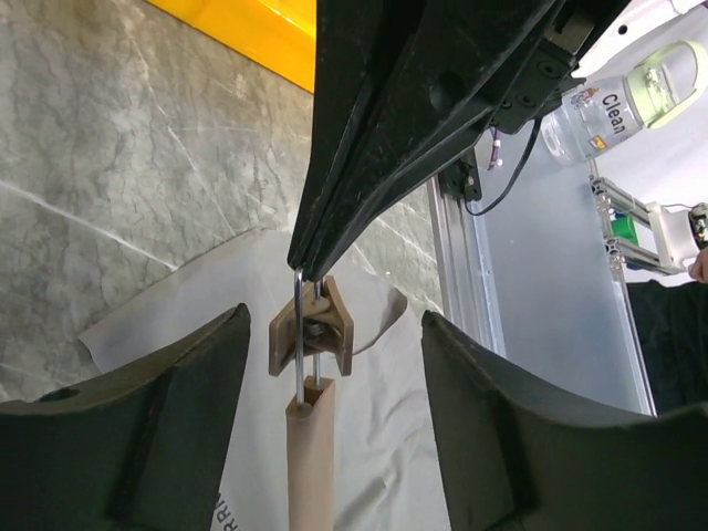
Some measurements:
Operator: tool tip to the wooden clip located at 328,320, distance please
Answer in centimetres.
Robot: 0.3 cm
